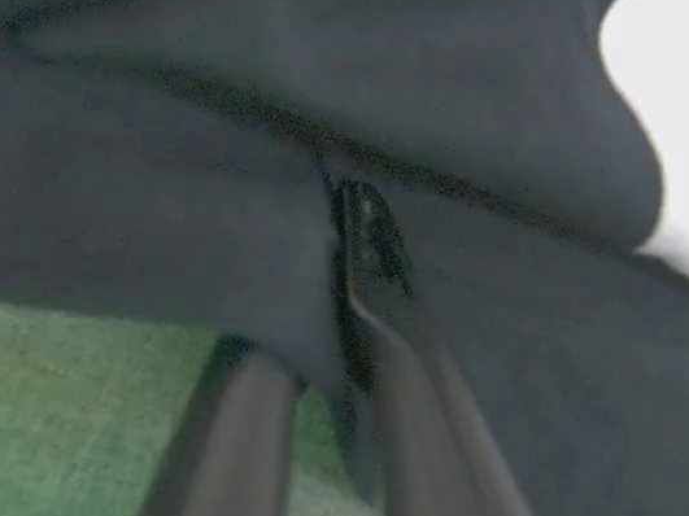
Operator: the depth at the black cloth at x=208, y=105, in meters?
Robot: 0.098 meters.
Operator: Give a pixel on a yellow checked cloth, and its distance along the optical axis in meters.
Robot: No yellow checked cloth in view.
